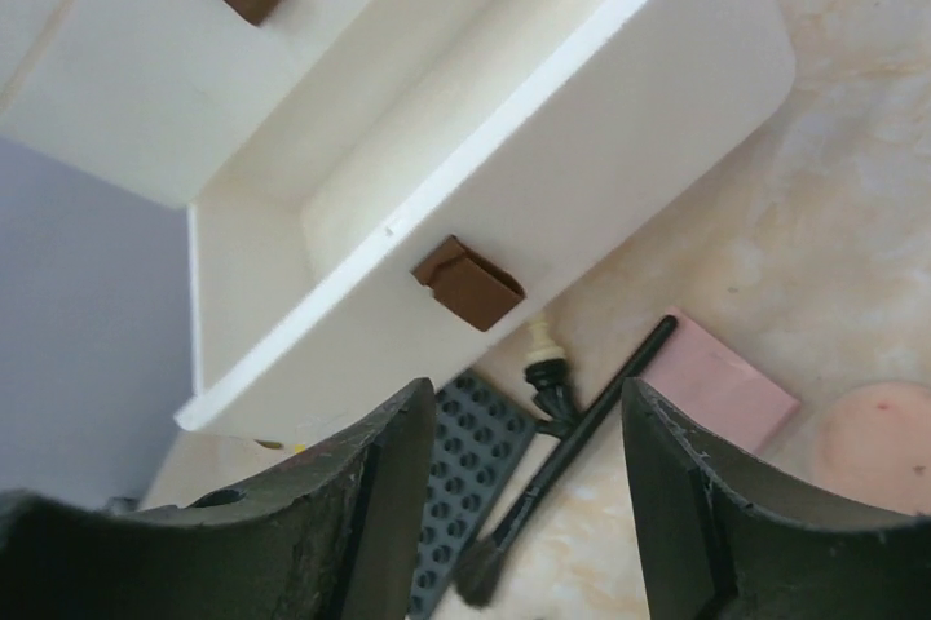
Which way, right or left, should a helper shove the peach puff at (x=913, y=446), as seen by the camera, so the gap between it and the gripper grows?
right
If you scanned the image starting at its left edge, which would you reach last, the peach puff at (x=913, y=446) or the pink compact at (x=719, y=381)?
the peach puff
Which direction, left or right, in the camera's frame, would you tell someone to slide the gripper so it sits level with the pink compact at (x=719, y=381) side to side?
right
